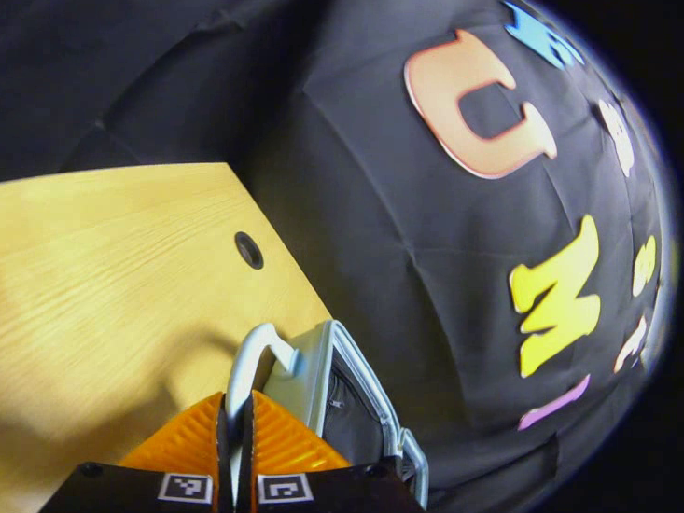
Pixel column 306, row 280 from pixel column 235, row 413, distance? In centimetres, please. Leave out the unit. 37
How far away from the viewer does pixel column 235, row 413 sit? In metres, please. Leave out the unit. 0.11
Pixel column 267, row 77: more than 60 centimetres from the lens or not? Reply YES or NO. NO
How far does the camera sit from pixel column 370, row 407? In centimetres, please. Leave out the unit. 31
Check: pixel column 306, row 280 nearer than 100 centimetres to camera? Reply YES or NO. YES
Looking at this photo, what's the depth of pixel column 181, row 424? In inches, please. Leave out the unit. 3
